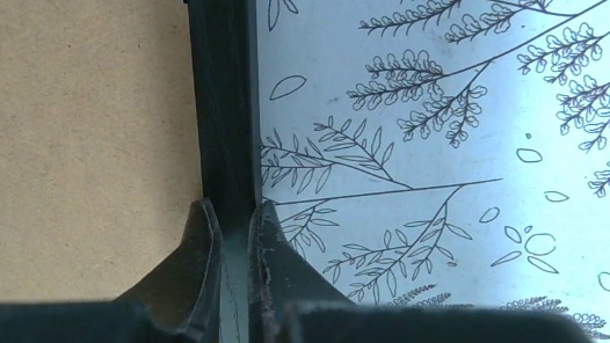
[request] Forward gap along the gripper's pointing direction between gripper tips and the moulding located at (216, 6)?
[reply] 2.9 cm more.
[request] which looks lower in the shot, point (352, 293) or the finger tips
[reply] In the shot, point (352, 293) appears lower than the finger tips.
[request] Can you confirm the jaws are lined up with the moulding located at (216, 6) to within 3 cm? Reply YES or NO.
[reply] NO
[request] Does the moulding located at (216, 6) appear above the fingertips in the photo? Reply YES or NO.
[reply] YES.
